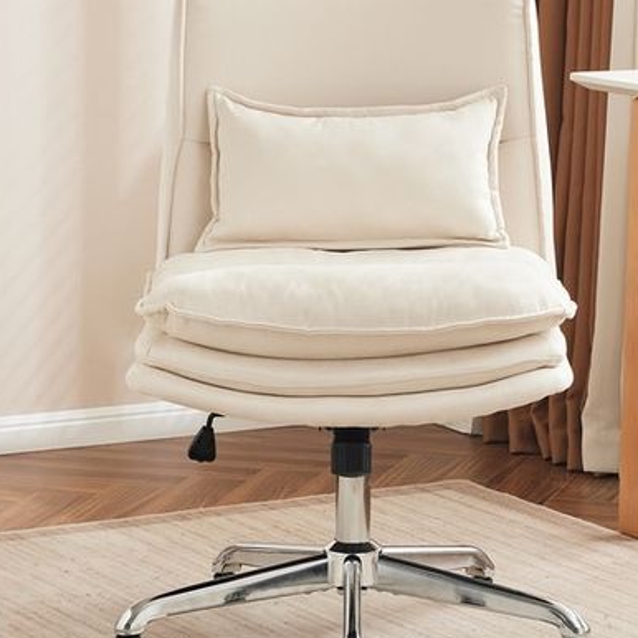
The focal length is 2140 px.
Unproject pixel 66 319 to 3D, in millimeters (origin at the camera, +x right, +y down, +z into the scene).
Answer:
(-511, 1, 4365)

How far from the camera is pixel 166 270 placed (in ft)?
10.1

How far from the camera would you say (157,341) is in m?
2.95

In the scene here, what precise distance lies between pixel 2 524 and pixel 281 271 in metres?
1.13

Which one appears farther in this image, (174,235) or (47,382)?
(47,382)

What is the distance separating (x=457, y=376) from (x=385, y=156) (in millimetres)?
462

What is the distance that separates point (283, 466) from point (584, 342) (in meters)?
0.65

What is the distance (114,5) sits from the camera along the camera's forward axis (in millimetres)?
4303

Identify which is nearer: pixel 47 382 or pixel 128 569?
pixel 128 569

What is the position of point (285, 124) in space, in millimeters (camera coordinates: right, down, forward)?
(-51, -290, 3187)

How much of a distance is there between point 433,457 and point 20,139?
3.41ft

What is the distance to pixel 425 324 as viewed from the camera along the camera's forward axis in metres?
2.81

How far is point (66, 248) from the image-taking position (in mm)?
4338

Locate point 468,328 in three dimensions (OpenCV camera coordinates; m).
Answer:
(0.20, 0.01, 2.83)

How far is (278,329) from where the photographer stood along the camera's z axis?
9.19 ft

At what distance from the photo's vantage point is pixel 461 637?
314 centimetres

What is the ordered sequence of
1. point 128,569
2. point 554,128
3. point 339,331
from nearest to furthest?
point 339,331 → point 128,569 → point 554,128

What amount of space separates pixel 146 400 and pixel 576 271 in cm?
94

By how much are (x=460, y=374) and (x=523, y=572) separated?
71 centimetres

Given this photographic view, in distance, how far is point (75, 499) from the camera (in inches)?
156

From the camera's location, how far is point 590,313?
168 inches

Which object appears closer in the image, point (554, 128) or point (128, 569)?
point (128, 569)

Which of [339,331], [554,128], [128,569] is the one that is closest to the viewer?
[339,331]
